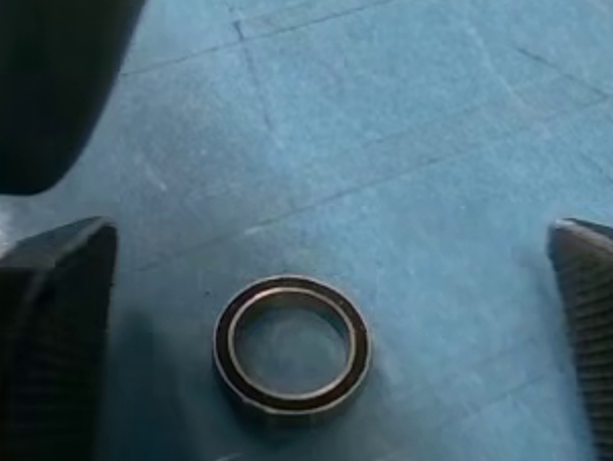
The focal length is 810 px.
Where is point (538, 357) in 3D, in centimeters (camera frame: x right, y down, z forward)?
(3.0, 1.7, 11.0)

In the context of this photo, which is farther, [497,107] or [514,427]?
[497,107]

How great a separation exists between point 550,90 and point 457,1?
2.9 cm

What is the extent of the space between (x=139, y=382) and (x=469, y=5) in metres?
0.100

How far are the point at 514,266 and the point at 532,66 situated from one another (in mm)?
47

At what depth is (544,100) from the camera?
14.2cm

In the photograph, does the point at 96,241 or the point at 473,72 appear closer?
the point at 96,241

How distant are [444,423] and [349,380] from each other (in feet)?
0.042

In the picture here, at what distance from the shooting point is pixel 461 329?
11.2 cm

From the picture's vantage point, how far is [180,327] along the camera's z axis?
10.8 centimetres

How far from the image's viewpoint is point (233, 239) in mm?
118

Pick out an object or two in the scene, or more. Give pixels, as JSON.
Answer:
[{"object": "small black ring", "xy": [294, 345]}]

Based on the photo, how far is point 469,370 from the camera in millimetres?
108

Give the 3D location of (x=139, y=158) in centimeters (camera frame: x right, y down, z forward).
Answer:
(-2.7, -1.1, 12.7)

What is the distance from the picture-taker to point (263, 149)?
130 millimetres

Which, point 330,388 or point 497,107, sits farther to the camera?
point 497,107

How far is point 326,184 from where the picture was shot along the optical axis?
0.126 meters

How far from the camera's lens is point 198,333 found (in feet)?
0.355
